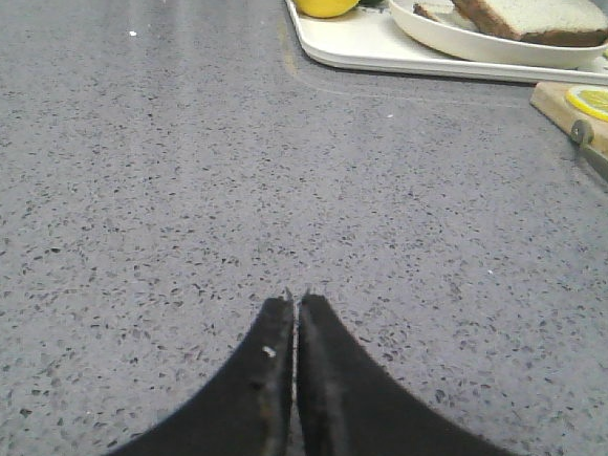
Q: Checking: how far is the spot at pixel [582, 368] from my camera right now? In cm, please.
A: Approximately 17.8 cm
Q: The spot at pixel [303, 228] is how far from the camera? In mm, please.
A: Approximately 222 mm
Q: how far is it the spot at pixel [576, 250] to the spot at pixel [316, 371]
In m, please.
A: Approximately 0.189 m
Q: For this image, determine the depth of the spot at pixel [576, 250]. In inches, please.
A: Approximately 9.2 in
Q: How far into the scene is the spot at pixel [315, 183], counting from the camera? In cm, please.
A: Approximately 25.3 cm
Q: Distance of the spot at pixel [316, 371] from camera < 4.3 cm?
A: No
